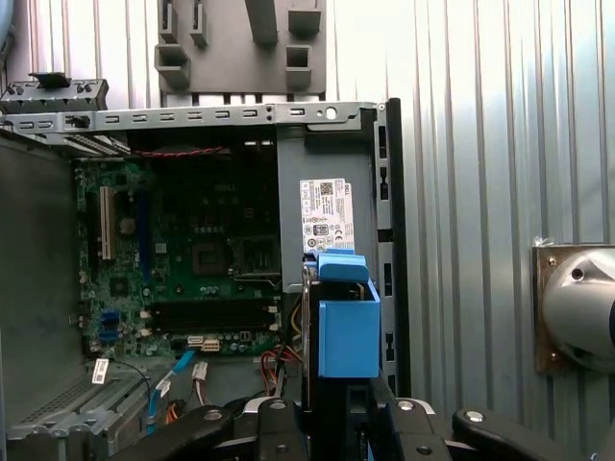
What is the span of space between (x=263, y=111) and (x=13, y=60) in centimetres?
39.0

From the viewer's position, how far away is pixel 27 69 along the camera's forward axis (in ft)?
1.538

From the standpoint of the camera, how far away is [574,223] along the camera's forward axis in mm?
481

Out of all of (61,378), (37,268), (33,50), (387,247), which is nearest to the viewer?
(387,247)

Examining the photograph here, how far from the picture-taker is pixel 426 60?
0.478m

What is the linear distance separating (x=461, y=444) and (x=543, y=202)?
1.532 ft

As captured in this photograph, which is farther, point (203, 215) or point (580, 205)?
point (580, 205)

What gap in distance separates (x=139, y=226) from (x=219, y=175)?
11.2 cm

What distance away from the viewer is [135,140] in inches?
12.17

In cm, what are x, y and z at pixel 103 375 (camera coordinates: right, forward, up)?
(-21.3, 39.2, -14.5)

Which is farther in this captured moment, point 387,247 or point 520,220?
point 520,220

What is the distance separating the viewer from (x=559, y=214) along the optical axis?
1.576ft

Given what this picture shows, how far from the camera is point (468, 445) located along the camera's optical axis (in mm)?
103

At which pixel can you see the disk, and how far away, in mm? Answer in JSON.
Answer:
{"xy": [346, 331], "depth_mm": 119}

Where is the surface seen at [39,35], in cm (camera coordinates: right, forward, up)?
(-33.4, 46.9, 25.1)

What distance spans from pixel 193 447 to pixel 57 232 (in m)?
0.414

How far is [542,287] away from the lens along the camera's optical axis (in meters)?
0.467

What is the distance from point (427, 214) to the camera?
1.562ft

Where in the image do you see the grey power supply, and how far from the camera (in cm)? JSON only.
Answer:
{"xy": [327, 216], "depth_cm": 31.6}
